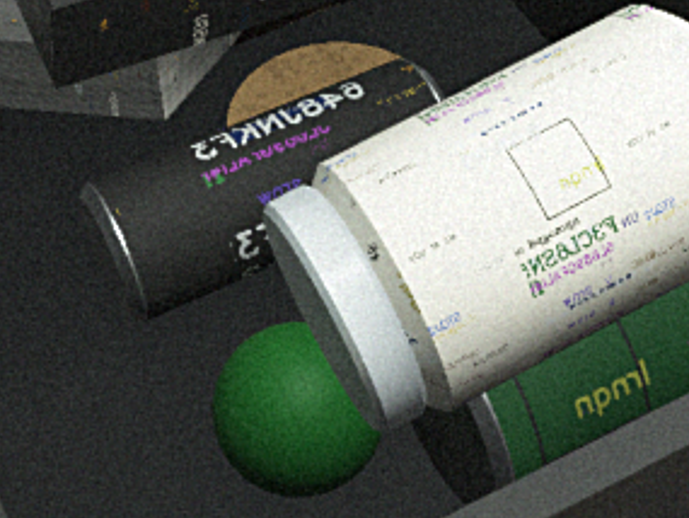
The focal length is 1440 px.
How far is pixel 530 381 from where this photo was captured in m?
0.43

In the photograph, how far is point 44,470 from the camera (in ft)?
1.61

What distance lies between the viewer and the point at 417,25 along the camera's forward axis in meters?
0.62

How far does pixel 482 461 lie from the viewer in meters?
0.44

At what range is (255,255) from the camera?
0.50 meters
